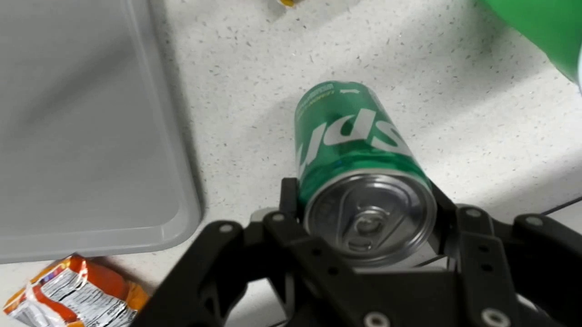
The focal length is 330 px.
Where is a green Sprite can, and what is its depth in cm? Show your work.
Position in the image: (366, 199)
Endpoints: (304, 208), (405, 143)
Span in the image = √((405 - 304)² + (208 - 143)²) = 120 px
True span ≈ 5.4 cm
Depth = focal length · true span / span in the image = 330 · 5.4 / 120 = 14.9 cm
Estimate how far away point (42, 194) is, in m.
0.29
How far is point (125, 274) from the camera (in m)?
0.38
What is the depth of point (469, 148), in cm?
30.9
